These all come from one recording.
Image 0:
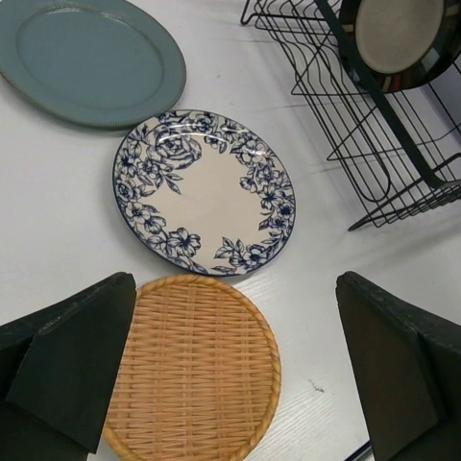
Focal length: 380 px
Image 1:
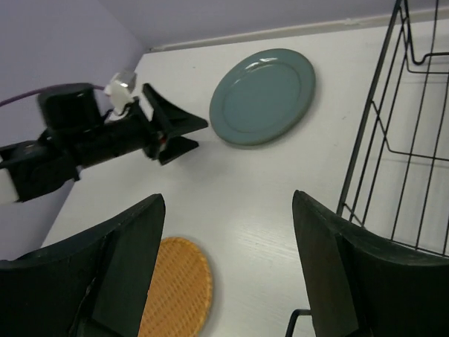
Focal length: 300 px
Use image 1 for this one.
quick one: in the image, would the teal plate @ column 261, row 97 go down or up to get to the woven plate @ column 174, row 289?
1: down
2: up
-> 1: down
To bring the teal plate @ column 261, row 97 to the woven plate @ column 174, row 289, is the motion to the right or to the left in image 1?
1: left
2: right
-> 1: left
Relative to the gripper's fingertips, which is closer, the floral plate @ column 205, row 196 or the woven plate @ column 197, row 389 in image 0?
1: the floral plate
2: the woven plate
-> 2: the woven plate
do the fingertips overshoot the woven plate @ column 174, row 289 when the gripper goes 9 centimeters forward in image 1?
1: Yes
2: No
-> 1: Yes
